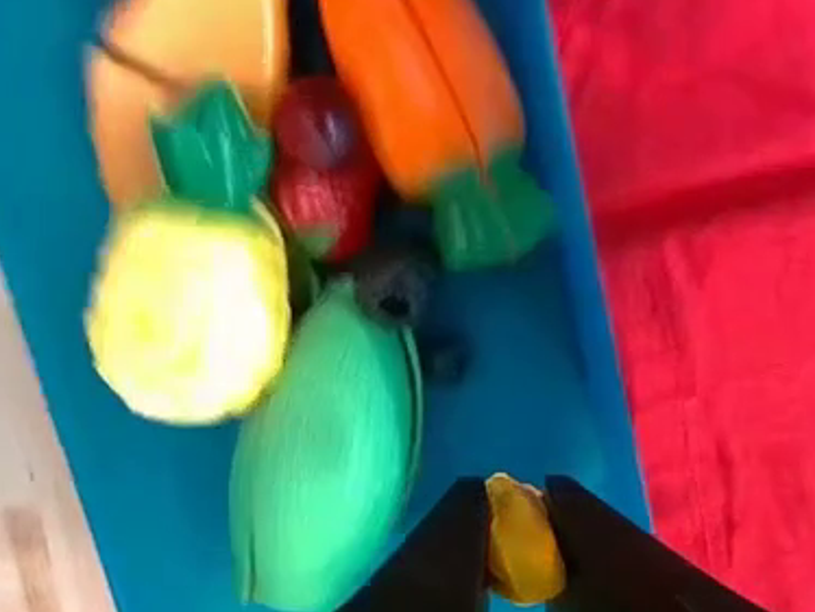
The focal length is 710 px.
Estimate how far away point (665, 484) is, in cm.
21.0
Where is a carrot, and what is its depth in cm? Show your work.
Pixel: (419, 59)
Opposite edges: (372, 146), (511, 82)
Size in the image = √((511 - 372)² + (146 - 82)²) = 153 px
Physical size ≈ 3.6 cm
Distance = focal length · physical size / size in the image = 710 · 3.6 / 153 = 16.7 cm
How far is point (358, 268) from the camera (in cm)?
18.0
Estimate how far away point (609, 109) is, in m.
0.190
